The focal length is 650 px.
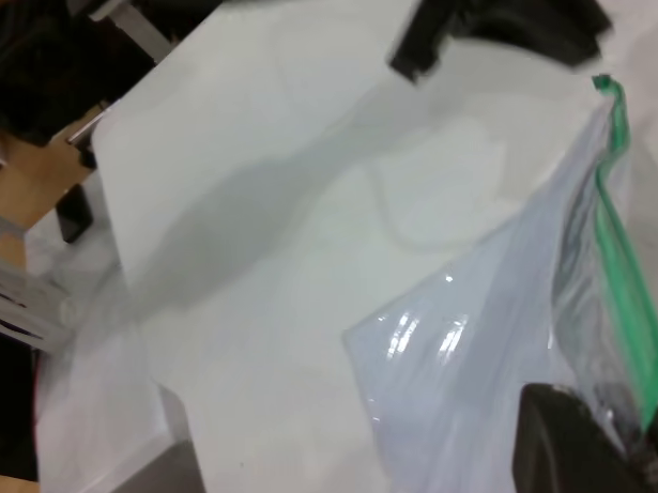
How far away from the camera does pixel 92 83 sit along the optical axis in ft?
5.70

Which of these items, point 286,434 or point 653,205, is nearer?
point 653,205

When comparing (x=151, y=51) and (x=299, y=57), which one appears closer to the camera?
(x=299, y=57)

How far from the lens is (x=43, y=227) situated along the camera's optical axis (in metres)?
1.32

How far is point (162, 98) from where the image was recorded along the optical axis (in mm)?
719

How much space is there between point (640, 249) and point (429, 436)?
0.495ft

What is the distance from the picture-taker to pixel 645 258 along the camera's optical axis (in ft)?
1.13

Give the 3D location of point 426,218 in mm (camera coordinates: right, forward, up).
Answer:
(65, 437, 19)

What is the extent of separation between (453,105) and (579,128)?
3.84 inches

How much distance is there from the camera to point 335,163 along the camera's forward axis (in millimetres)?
513

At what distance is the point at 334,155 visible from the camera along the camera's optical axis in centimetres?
51.7

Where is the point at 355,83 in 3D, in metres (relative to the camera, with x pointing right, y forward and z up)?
(0.022, 0.544, 0.135)

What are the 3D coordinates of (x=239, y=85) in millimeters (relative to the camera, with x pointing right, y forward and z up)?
(-89, 644, 160)

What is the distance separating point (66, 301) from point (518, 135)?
938mm

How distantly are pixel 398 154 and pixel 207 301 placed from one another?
0.19 meters

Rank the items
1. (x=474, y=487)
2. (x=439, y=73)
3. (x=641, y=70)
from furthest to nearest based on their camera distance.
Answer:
(x=439, y=73), (x=641, y=70), (x=474, y=487)

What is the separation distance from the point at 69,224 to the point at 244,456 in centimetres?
94.8

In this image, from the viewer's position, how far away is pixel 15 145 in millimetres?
2618

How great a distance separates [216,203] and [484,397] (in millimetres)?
309

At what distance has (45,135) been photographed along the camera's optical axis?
1880mm

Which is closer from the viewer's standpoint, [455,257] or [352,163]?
[455,257]

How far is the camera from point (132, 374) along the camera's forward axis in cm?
95.3

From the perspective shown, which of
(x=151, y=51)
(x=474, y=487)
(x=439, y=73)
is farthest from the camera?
(x=151, y=51)
